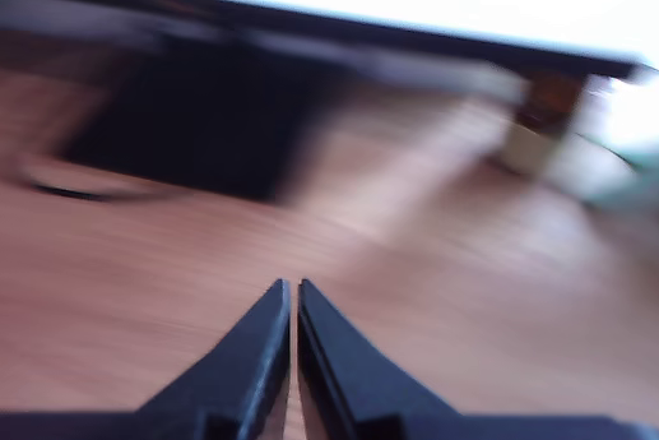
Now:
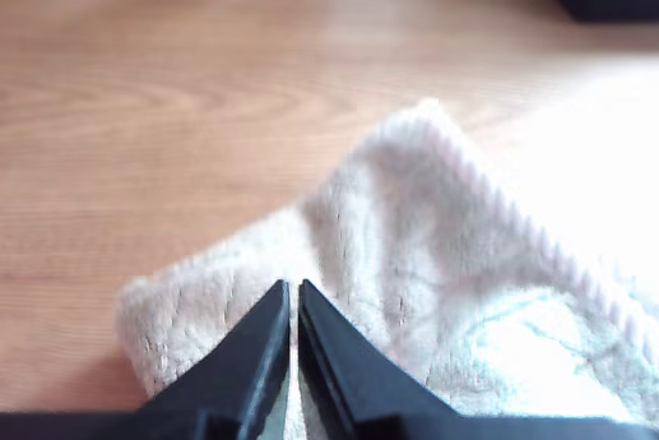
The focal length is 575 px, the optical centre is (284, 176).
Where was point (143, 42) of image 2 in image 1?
hidden
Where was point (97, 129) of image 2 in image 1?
out of view
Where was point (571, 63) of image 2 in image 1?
out of view
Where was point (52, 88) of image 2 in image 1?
[289, 429]
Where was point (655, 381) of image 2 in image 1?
out of view
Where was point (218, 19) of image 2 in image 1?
[453, 334]
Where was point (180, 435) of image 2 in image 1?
on the gripper
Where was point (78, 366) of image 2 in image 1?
out of view
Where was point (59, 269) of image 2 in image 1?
out of view
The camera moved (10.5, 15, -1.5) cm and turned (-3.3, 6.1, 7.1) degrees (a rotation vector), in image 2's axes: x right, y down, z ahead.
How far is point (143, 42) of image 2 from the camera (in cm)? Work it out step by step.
Match in image 1: hidden, so can't triangulate
Depth ≈ 32.5 cm
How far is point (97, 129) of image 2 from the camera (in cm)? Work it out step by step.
Match in image 1: out of view, so can't triangulate
Depth ≈ 27.3 cm
